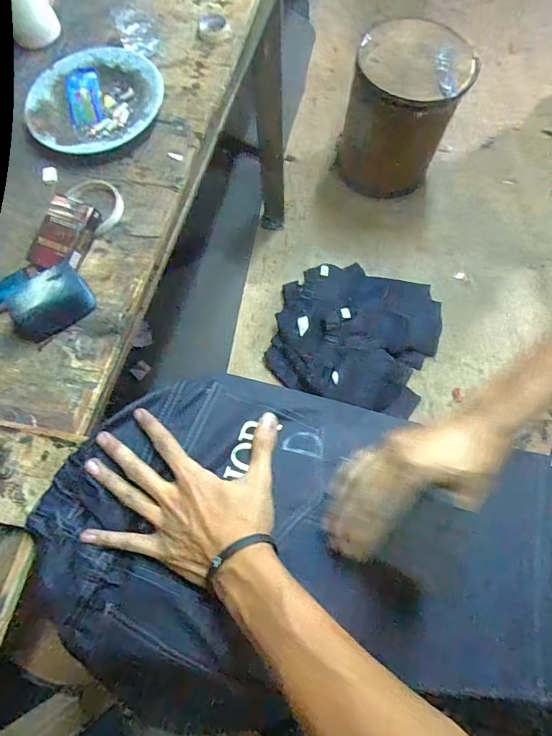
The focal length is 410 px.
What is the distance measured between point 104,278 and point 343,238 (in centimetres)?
122.2

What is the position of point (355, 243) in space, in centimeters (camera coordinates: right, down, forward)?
(30.6, -47.7, 159.1)

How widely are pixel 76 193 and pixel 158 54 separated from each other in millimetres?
298

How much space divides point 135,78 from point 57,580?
66.0 centimetres

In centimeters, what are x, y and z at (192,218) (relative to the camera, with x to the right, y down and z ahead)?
(-28.1, -50.5, 139.8)

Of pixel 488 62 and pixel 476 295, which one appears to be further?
pixel 488 62

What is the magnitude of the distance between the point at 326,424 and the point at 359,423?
0.032 m

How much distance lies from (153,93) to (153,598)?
0.637 metres

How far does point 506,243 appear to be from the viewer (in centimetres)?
163.9

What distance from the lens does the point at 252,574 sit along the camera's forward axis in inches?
12.10

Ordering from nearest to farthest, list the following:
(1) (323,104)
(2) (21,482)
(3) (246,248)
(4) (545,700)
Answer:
(4) (545,700) < (2) (21,482) < (3) (246,248) < (1) (323,104)

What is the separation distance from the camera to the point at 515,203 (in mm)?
1574

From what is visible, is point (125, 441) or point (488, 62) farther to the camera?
point (488, 62)

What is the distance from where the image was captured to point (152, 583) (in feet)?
1.202

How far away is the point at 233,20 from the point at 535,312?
1.256 meters

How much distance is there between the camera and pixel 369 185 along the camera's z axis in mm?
1704

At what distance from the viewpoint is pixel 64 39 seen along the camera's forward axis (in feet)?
2.309

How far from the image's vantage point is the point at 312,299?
1.285m

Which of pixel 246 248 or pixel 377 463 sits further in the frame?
pixel 246 248

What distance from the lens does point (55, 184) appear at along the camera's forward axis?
577 mm

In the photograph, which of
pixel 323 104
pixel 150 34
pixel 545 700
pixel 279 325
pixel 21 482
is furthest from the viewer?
pixel 323 104

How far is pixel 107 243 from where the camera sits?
0.542m

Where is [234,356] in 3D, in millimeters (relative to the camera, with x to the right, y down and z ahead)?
(-137, -37, 1369)
